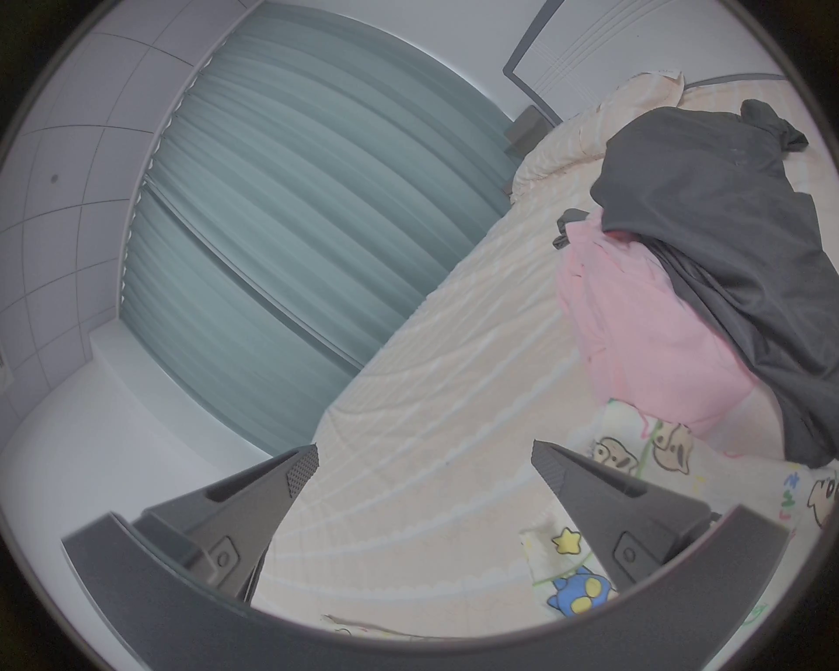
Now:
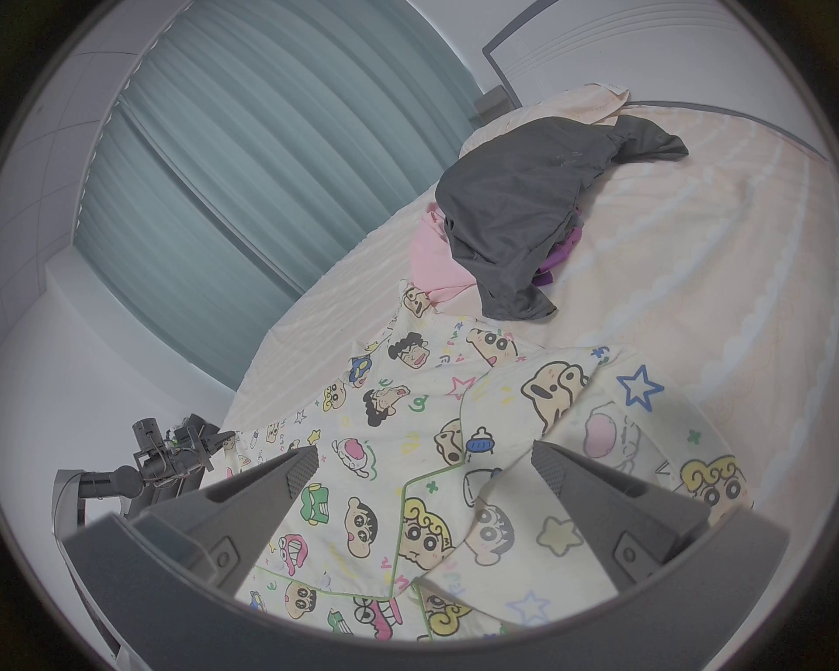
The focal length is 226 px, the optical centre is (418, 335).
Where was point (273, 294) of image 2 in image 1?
[329, 369]
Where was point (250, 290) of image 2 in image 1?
[303, 367]
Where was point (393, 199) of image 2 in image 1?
[447, 254]
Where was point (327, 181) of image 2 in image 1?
[373, 245]
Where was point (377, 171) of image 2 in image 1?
[424, 225]
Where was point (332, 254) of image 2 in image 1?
[391, 323]
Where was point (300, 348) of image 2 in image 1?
[375, 467]
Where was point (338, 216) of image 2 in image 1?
[390, 281]
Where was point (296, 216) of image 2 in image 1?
[345, 285]
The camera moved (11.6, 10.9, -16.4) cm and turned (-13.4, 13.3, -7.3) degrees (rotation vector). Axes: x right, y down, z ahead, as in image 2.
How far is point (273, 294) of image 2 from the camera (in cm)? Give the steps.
In image 1: (329, 369)
Lens distortion: too large to triangulate
Estimated depth ~ 146.3 cm
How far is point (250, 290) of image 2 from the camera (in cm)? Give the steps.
In image 1: (303, 367)
Lens distortion: too large to triangulate
Estimated depth ~ 140.5 cm
